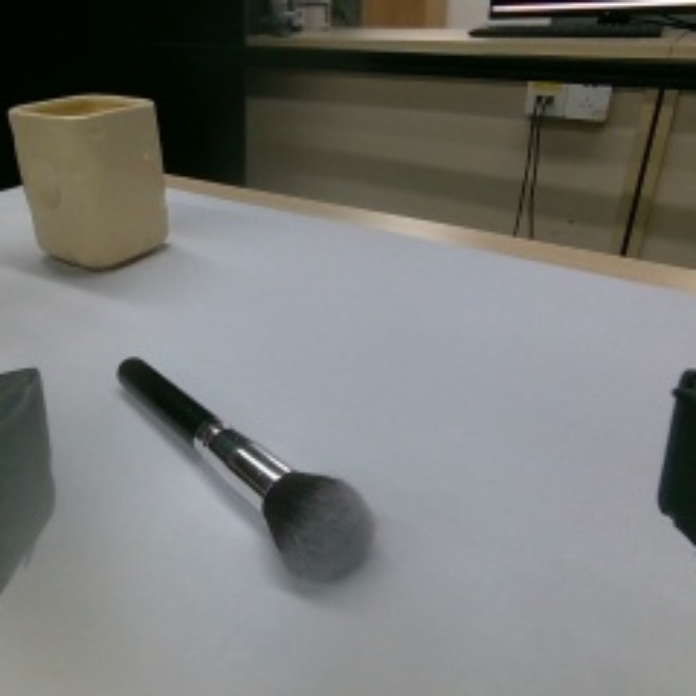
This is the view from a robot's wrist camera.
Question: Set the gripper width for the cup at (88, 146): how wide is it, in millimeters?
Answer: 94 mm

Question: Tell me: the cup at (88, 146) or the makeup brush at (317, 514), which is nearer the camera?
Answer: the makeup brush

